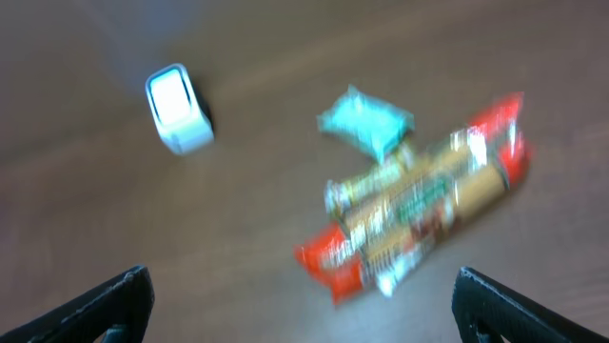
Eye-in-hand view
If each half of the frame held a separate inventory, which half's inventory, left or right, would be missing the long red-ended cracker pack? left
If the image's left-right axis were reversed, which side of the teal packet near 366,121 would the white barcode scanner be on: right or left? right
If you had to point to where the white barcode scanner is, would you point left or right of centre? left
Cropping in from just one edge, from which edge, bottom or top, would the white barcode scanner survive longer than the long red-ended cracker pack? bottom
